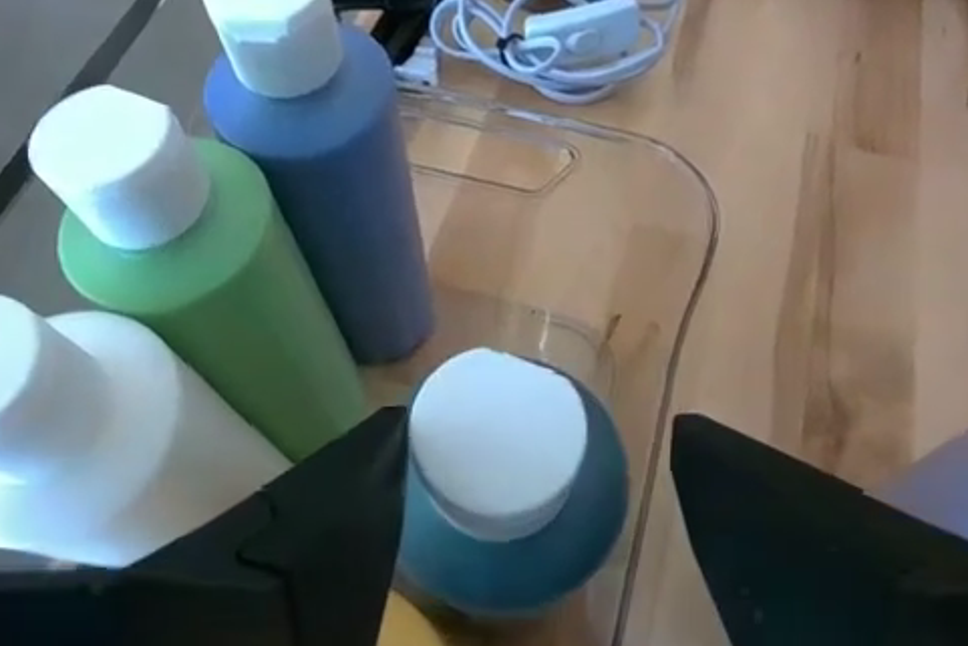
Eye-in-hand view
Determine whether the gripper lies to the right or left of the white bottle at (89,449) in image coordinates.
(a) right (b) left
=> (a)
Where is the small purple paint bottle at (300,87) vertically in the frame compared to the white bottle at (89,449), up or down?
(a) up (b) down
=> (a)
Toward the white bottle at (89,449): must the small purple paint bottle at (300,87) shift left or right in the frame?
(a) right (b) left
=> (b)
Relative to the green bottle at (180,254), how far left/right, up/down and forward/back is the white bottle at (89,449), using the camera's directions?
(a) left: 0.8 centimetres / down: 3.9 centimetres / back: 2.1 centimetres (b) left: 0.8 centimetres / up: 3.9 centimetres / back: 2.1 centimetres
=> (a)
